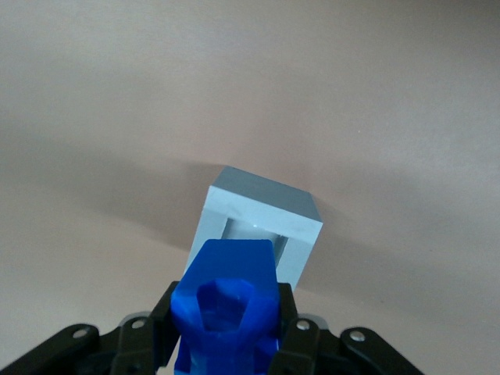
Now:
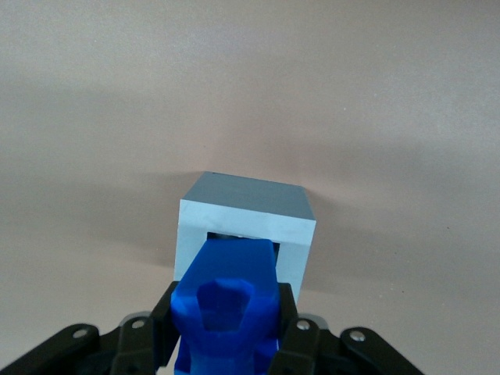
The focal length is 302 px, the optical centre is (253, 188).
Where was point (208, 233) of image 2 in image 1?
[228, 220]
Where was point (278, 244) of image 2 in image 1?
[286, 239]
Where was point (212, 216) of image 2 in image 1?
[235, 205]
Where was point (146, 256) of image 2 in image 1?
[158, 233]
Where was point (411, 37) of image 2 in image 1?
[425, 80]
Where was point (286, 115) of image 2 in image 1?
[307, 128]
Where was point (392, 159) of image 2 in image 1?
[392, 182]
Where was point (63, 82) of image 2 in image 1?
[114, 65]
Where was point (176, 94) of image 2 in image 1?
[214, 93]
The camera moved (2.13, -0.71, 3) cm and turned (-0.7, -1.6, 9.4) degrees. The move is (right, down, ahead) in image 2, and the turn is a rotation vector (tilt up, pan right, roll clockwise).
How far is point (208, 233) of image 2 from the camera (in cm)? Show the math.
Match in image 1: (228, 220)
Lens distortion: small
With the camera's turn undone = (228, 220) rotated by (0.7, 1.6, -9.4) degrees = (242, 219)
Parallax in x = 242 - 208 = 34 px
Pixels from centre = 242 - 253 = -11 px
Depth = (focal length · move right - pixels from centre · move ahead) / parallax = (302 · 2.13 - (-11) · 3) / 34 = (643.26 - (-33)) / 34 = 676.26 / 34 = 19.9 cm
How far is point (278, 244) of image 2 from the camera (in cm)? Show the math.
Match in image 1: (286, 239)
Lens distortion: small
With the camera's turn undone = (286, 239) rotated by (0.7, 1.6, -9.4) degrees = (302, 229)
Parallax in x = 302 - 278 = 24 px
Pixels from centre = 302 - 253 = 49 px
Depth = (focal length · move right - pixels from centre · move ahead) / parallax = (302 · 2.13 - 49 · 3) / 24 = (643.26 - 147) / 24 = 496.26 / 24 = 20.7 cm
